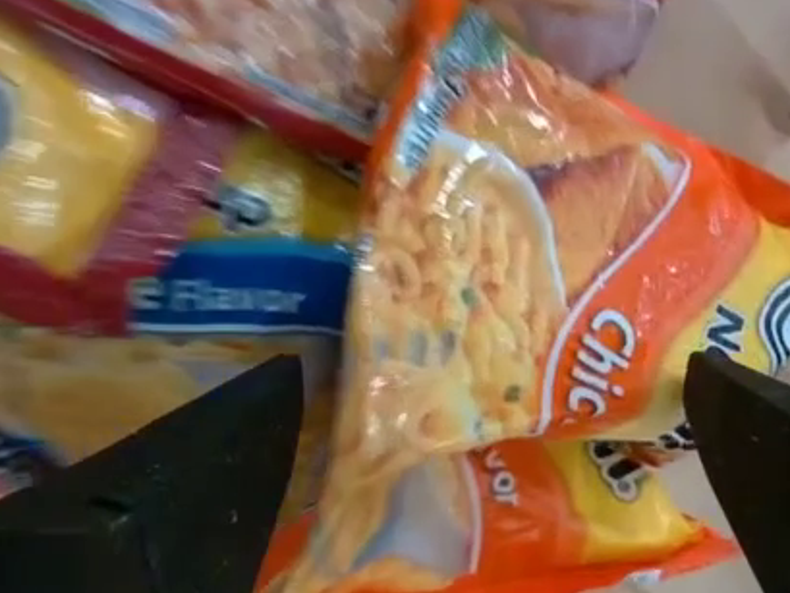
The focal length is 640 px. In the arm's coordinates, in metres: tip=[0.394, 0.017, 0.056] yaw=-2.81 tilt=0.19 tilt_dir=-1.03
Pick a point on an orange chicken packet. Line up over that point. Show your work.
Orange chicken packet: pixel (551, 323)
Going straight down, the gripper lands at: (512, 390)
Gap right in the image ≈ 0.006 m
Gap up in the image ≈ 0.013 m
Image right, in the arm's axes = (cos(yaw), sin(yaw)) = (cos(-2.81), sin(-2.81)) = (-0.946, -0.326)
Image up, in the arm's axes = (-sin(yaw), cos(yaw)) = (0.326, -0.946)
Move = gap right · image right + gap up · image up = 0.006 · (-0.946, -0.326) + 0.013 · (0.326, -0.946) = (-0.001, -0.014) m
New position = tip + move = (0.394, 0.017) + (-0.001, -0.014) = (0.393, 0.003) m
Length of the move = √((-0.001)² + (-0.014)²) = 0.014 m
Lined up before moving (within 0.02 m)? 0.014 < 0.02, so yes
